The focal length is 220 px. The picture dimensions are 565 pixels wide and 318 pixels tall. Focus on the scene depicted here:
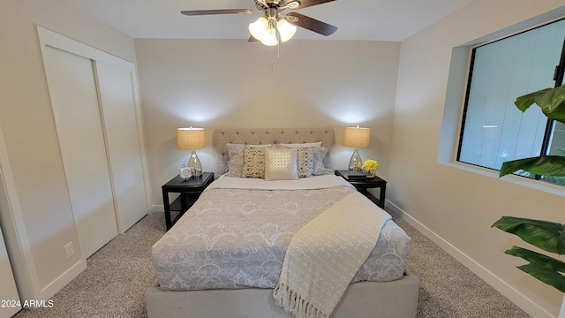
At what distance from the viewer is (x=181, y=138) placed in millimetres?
2803

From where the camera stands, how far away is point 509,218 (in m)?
1.00

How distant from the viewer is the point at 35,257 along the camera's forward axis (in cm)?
169

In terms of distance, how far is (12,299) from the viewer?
1598 millimetres

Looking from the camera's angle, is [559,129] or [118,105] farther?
[118,105]

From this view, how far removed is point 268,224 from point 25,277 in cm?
185

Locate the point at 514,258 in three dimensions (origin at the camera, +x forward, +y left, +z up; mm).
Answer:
(1732, -1815, -778)

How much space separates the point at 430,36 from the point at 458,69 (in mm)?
548

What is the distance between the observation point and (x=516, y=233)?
93 centimetres

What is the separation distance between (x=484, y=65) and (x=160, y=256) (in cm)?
328

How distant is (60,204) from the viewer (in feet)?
6.26

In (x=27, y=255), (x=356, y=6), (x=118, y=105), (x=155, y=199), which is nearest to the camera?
(x=27, y=255)

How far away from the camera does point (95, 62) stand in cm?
231

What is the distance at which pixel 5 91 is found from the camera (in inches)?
59.4

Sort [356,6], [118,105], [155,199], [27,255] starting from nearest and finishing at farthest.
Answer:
[27,255]
[356,6]
[118,105]
[155,199]

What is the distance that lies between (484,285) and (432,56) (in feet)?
7.76

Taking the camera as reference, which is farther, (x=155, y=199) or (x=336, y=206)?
(x=155, y=199)

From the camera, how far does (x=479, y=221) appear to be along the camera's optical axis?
2004 mm

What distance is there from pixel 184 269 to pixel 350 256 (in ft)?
3.39

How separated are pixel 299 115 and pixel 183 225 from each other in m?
2.24

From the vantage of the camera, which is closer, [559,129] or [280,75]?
[559,129]

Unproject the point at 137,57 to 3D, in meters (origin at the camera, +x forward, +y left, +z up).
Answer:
(2.96, 1.95, 1.36)

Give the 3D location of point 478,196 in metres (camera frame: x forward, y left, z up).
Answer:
(2.01, -1.78, -0.34)
